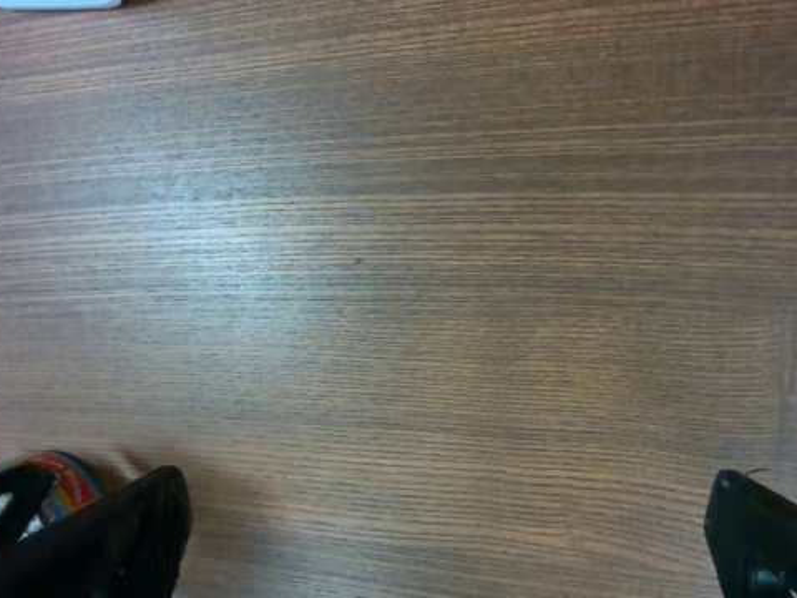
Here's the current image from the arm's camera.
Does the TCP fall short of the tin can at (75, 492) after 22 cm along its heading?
No
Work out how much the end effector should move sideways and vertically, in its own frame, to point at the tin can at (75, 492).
179 mm to the left / 119 mm down
